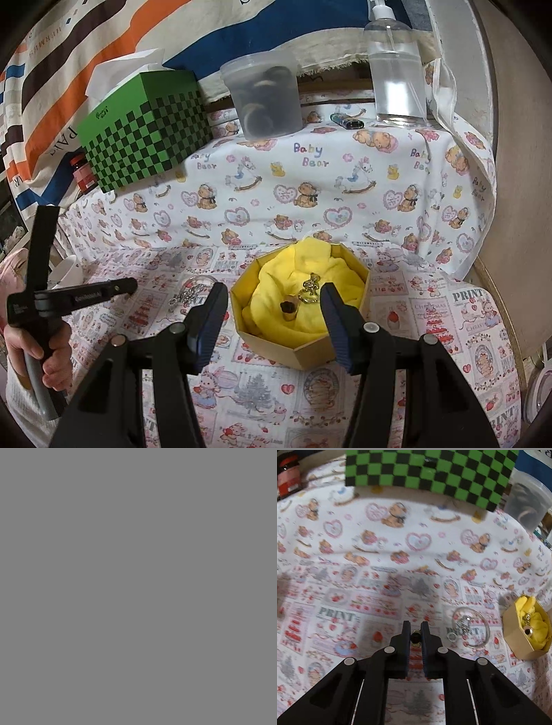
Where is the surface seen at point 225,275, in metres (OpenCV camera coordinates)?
(-0.062, 0.056, 0.264)

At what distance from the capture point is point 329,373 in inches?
5.49

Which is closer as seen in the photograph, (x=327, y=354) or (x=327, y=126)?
(x=327, y=354)

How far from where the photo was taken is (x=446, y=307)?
162 millimetres

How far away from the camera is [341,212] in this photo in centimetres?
25.2

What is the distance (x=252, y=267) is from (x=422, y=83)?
29.6 cm

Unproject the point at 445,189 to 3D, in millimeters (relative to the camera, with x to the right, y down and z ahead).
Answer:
(210, -53, 193)

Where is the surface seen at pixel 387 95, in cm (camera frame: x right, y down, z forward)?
(14.2, -17.4, 19.7)

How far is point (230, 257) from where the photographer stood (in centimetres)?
29.0

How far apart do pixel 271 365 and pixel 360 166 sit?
21.3cm

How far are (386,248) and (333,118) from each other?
0.190 m

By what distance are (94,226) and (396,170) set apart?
1.899 ft

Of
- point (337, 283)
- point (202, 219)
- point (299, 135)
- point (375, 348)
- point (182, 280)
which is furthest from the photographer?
point (202, 219)

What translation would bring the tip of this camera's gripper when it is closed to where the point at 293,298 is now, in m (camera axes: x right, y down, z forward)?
(0.018, 0.026, 0.062)

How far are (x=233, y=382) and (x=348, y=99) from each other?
1.238 feet

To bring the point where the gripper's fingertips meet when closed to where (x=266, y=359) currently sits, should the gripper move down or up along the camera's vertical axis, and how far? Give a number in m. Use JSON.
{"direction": "down", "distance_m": 0.075}

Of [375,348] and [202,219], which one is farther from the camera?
[202,219]

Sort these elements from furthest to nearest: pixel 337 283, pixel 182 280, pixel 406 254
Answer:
pixel 182 280, pixel 406 254, pixel 337 283

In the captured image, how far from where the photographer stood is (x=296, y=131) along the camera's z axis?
232 millimetres

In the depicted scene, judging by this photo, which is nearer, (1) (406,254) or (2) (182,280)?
(1) (406,254)

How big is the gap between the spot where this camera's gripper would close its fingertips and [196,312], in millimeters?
56

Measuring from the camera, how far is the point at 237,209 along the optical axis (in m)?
0.273

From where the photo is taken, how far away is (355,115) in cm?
25.7

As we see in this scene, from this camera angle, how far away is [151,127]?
193mm

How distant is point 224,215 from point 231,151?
91 mm

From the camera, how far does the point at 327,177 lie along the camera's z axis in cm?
21.9

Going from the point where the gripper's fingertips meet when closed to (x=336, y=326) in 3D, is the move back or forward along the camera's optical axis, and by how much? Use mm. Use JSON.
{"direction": "back", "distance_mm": 45}
